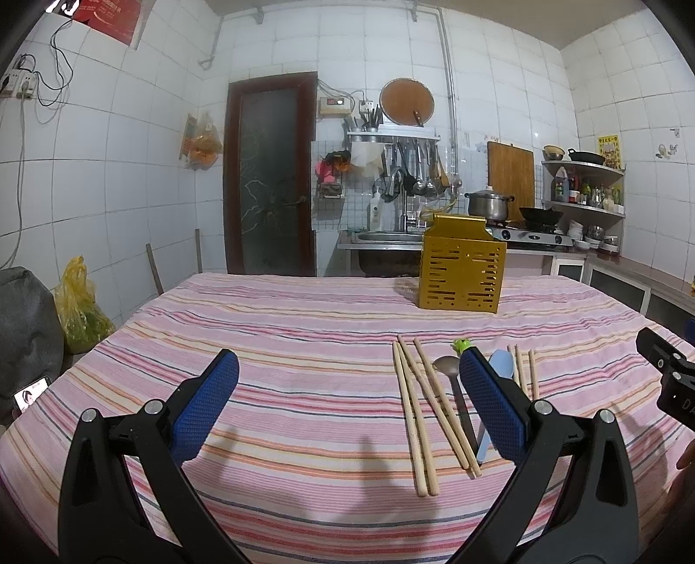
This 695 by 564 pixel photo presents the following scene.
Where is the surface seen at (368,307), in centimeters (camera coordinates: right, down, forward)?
(3.6, 5.3, 45.9)

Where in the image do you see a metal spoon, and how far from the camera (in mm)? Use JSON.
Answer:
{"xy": [448, 367], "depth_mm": 281}

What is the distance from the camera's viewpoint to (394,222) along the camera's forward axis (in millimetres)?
1652

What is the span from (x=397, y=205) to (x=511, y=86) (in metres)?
1.46

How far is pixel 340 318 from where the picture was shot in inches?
16.54

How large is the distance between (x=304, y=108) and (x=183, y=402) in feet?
6.15

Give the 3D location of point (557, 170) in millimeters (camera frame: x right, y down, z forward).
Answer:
(1630, -821, 1486)

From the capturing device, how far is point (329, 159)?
1.55 m

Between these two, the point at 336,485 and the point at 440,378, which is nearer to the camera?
the point at 336,485

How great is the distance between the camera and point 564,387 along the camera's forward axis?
0.683ft

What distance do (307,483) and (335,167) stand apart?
5.395ft

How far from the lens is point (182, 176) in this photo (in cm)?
146.7

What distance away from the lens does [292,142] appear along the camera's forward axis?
159.9cm

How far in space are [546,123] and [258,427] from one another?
8.374 ft

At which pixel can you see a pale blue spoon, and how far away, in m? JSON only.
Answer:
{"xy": [502, 365], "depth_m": 0.263}

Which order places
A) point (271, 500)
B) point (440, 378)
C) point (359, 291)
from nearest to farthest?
point (271, 500) < point (440, 378) < point (359, 291)

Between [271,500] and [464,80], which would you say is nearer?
[271,500]

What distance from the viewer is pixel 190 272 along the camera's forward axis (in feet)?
5.47

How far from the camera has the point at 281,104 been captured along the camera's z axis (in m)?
1.52

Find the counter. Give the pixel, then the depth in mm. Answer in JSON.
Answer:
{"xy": [282, 347], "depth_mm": 327}

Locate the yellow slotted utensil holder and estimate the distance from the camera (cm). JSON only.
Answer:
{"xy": [461, 273], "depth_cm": 43.6}
